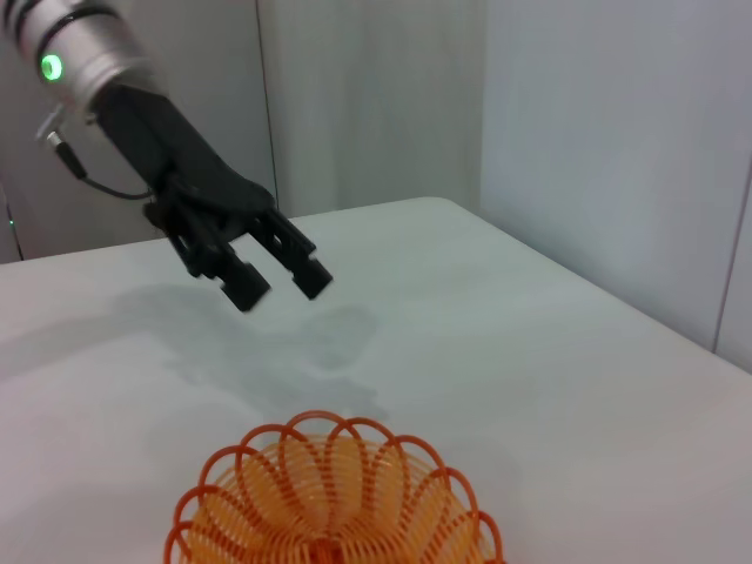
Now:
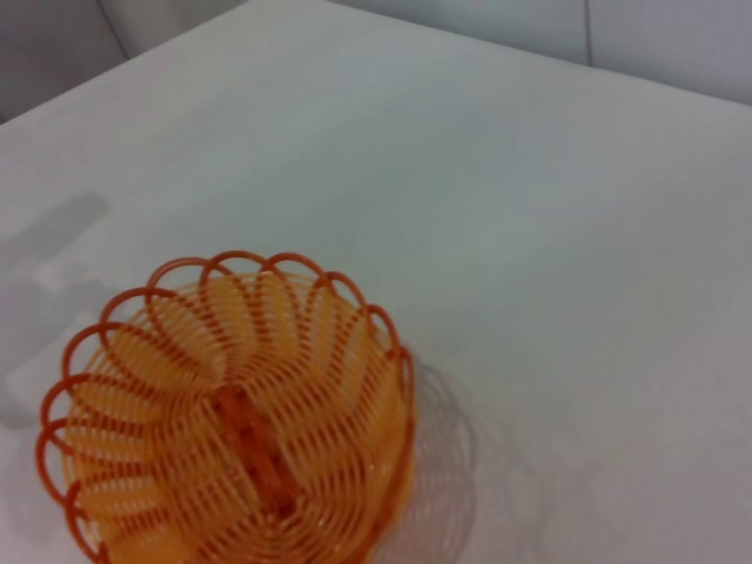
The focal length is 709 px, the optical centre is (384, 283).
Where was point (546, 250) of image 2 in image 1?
[638, 512]
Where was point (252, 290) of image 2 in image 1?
[371, 458]
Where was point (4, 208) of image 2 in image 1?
[158, 307]
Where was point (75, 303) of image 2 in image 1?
[197, 412]
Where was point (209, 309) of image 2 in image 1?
[329, 463]
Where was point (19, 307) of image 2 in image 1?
[148, 399]
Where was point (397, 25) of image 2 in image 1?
[535, 256]
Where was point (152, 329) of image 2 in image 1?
[276, 464]
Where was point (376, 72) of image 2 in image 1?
[508, 291]
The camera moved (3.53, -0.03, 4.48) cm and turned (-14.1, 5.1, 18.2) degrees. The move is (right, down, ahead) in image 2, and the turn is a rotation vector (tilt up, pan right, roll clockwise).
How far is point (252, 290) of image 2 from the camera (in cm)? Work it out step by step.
Same point in image 1: (371, 458)
Lens distortion: small
Corrected for the turn = (371, 458) rotated by (14.1, -5.1, -18.2) degrees = (336, 288)
Parallax in x = 336 - 252 = 84 px
Pixels from centre = 336 - 384 = -48 px
Depth = (focal length * move right - pixels from centre * move ahead) / parallax = (709 * 3.53 - (-48) * 4.48) / 84 = (2502.77 - (-215.04)) / 84 = 2717.81 / 84 = 32.4 cm
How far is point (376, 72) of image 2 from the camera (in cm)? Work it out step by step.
Same point in image 1: (508, 291)
Lens distortion: small
Corrected for the turn = (508, 291) rotated by (14.1, -5.1, -18.2) degrees = (416, 87)
Parallax in x = 416 - 376 = 40 px
Pixels from centre = 416 - 384 = 32 px
Depth = (focal length * move right - pixels from centre * move ahead) / parallax = (709 * 3.53 - 32 * 4.48) / 40 = (2502.77 - 143.36) / 40 = 2359.41 / 40 = 59.0 cm
